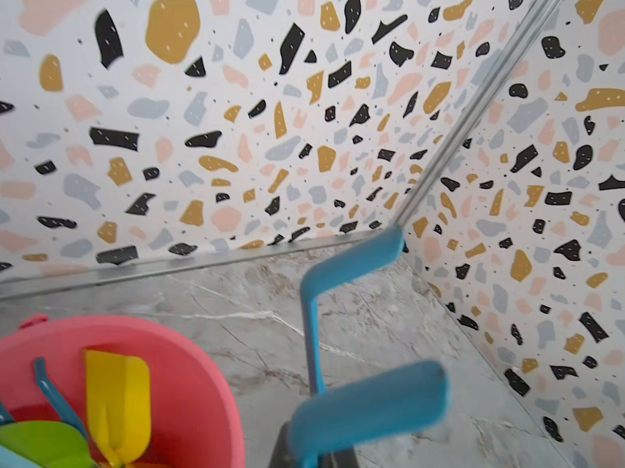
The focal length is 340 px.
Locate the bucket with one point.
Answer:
(212, 378)

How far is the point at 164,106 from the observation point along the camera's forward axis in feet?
1.366

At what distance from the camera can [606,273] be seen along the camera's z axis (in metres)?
0.598

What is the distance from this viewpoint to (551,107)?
64.4 cm

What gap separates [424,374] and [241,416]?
0.442 metres

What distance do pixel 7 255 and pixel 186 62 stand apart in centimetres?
32.2

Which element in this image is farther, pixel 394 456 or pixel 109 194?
pixel 394 456

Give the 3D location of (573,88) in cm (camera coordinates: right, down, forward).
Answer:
(46.8, -24.4, 61.7)

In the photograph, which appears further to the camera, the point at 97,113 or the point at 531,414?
the point at 531,414

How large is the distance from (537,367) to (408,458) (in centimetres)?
38.7

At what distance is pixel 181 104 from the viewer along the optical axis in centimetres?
42.5

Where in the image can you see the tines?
[366, 410]

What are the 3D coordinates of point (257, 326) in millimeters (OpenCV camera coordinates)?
(-87, 139, 540)

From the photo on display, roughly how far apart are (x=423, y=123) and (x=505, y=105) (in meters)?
0.169

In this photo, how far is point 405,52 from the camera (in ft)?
1.807

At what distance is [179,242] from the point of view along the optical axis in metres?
0.573

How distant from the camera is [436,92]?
2.162 feet

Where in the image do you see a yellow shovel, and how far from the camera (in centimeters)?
(115, 403), 26.6 centimeters

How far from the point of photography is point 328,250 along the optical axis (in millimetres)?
738

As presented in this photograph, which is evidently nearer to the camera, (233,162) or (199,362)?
(199,362)

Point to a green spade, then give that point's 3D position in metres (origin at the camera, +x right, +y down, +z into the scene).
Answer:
[44, 447], at (-0.204, 0.153, 0.257)
